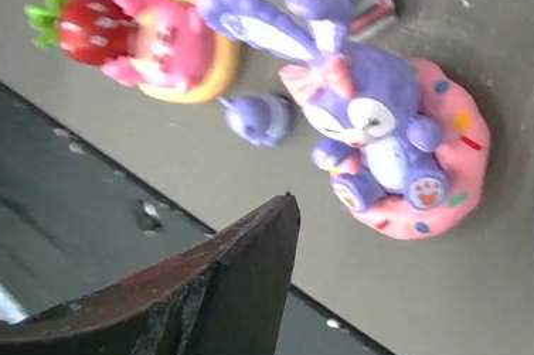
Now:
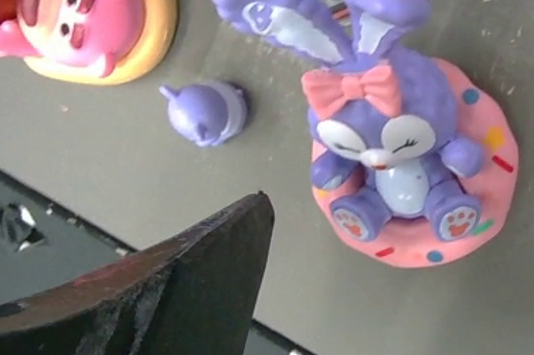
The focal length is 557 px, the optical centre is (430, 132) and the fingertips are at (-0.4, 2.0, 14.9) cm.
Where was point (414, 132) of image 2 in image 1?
[373, 112]
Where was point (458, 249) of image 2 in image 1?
[442, 221]
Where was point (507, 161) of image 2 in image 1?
[476, 141]
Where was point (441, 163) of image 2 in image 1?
[409, 141]
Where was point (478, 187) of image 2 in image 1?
[447, 163]
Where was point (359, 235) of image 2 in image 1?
[354, 207]
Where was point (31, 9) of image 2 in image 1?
[133, 45]
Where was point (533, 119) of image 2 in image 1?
[510, 106]
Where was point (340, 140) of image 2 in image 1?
[325, 124]
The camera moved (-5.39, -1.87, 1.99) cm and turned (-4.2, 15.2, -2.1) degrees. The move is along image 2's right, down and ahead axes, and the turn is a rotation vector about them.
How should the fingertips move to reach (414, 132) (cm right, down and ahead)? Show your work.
Match in image 1: (373, 112)
Lens distortion: small
Corrected for the turn = (373, 112) rotated by (4.2, -15.2, 2.1) degrees = (217, 63)
Parallax in x = 217 − 414 = -197 px
Pixels from centre = 217 − 430 = -213 px
Depth = (focal length × move right − pixels from centre × move ahead) / parallax = (557 × (-5.39) − (-213) × 1.99) / (-197) = (-3002.23 − (-423.87)) / (-197) = -2578.36 / (-197) = 13.1 cm
Right of the camera = (x − centre x) × depth / focal length = (414 − 430) × 13.1 / 557 = -0.4 cm
Down from the camera = (y − centre y) × depth / focal length = (132 − 132) × 13.1 / 557 = 0.0 cm
From the fingertips = (right, down, depth) − fingertips = (-0.4, 0.0, 13.1) − (-0.4, 2.0, 14.9) = (0.0, -2.0, -1.8) cm
Between the fingers? no
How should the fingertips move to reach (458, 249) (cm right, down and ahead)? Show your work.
Match in image 1: (442, 221)
Lens distortion: small
Corrected for the turn = (442, 221) rotated by (4.2, -15.2, 2.1) degrees = (289, 179)
Parallax in x = 289 − 458 = -169 px
Pixels from centre = 289 − 430 = -141 px
Depth = (focal length × move right − pixels from centre × move ahead) / parallax = (557 × (-5.39) − (-141) × 1.99) / (-169) = (-3002.23 − (-280.59)) / (-169) = -2721.64 / (-169) = 16.1 cm
Right of the camera = (x − centre x) × depth / focal length = (458 − 430) × 16.1 / 557 = 0.8 cm
Down from the camera = (y − centre y) × depth / focal length = (249 − 132) × 16.1 / 557 = 3.4 cm
From the fingertips = (right, down, depth) − fingertips = (0.8, 3.4, 16.1) − (-0.4, 2.0, 14.9) = (1.2, 1.4, 1.2) cm
Between the fingers? maybe
